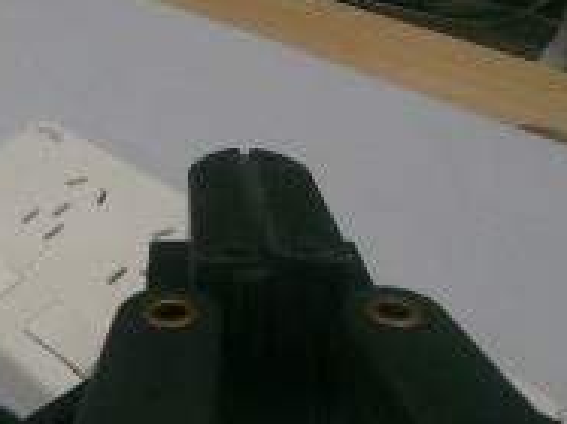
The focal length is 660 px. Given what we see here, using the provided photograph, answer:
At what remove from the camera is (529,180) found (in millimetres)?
306

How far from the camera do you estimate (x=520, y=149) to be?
32.1 centimetres

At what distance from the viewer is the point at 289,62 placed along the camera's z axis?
36.3 cm

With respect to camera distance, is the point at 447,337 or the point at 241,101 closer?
the point at 447,337

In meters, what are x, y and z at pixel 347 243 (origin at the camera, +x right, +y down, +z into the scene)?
(0.007, 0.004, 0.082)

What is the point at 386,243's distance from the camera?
0.889ft

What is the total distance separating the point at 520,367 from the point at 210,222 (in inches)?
7.13

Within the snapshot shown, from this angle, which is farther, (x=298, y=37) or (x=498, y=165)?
(x=298, y=37)

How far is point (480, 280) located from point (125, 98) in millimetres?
187

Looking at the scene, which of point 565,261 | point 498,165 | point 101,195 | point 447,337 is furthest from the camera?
point 498,165

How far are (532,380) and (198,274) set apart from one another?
186 mm

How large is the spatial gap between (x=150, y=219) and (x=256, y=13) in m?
0.25

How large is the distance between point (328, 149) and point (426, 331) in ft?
0.80

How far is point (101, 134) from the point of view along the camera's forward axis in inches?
12.09

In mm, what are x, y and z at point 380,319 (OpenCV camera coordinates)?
(10, 11, 72)

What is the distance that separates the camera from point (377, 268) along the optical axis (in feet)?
0.86

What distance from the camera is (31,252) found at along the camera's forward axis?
218mm

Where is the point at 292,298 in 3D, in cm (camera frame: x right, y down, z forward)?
(0.1, 1.0, 7.7)

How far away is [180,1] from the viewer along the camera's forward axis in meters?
0.45

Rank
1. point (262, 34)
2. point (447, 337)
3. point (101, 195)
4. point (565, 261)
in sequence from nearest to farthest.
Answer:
point (447, 337) → point (101, 195) → point (565, 261) → point (262, 34)

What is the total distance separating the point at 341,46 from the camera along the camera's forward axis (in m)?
0.41
